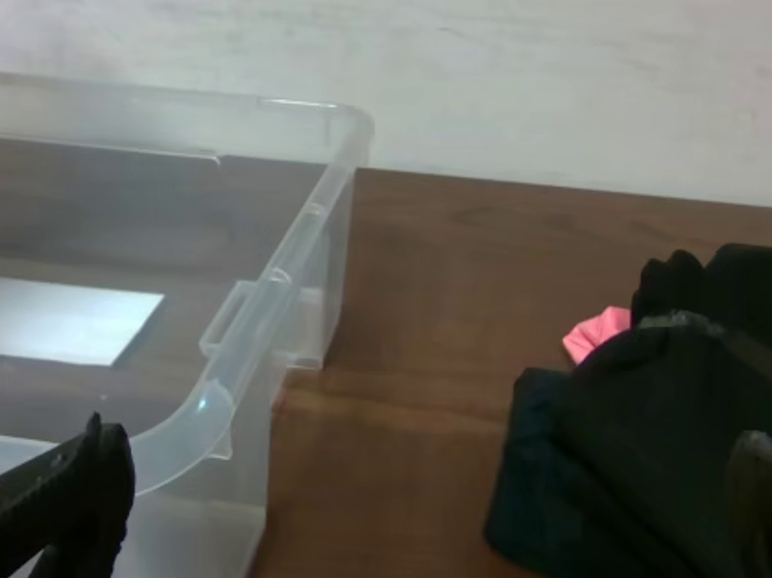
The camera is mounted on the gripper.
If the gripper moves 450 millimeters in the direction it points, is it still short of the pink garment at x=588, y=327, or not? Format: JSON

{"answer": false}

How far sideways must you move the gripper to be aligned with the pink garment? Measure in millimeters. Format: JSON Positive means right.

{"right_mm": 95}

